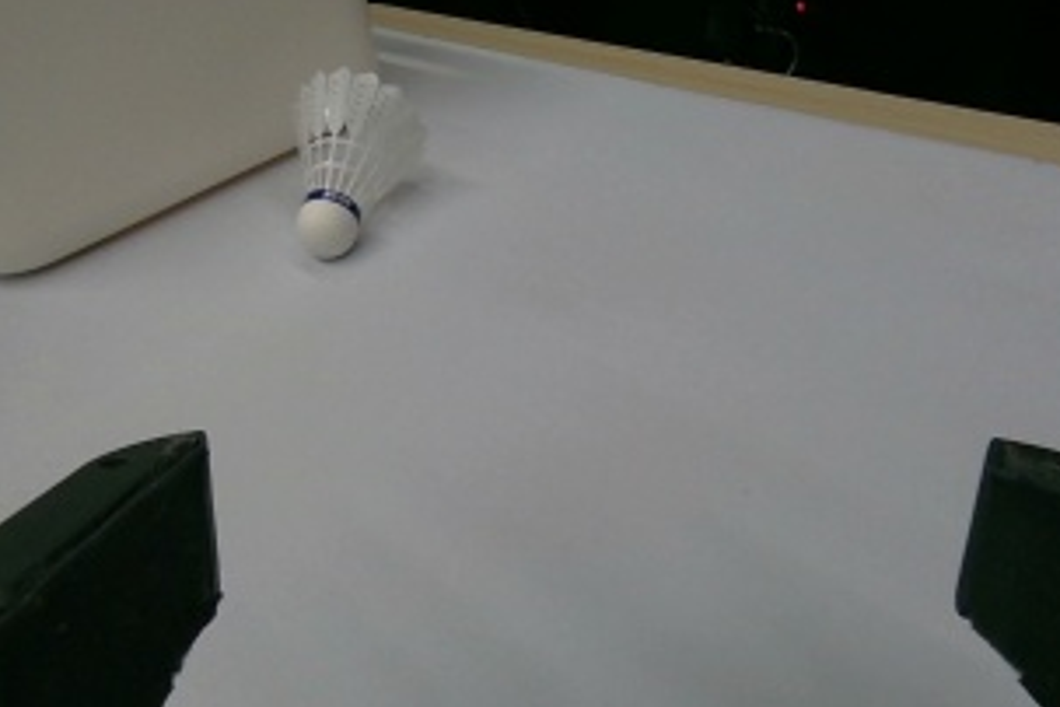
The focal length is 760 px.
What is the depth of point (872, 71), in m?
1.439
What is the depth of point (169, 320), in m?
0.312
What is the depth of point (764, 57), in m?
1.511
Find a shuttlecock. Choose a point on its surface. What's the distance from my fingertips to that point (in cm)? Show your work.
Where the fingertips would meet: pixel (569, 443), depth ≈ 11.2 cm
Shuttlecock: pixel (348, 145), depth ≈ 33.1 cm
Ahead = object depth − fingertip depth = 33.1 − 11.2 = 21.9 cm
Right of the fingertips ≈ -7.9 cm
Down from the fingertips ≈ -11.7 cm
Total distance = √(ahead² + right² + down²) = √(21.9² + (-7.9)² + (-11.7)²) = 26.1 cm
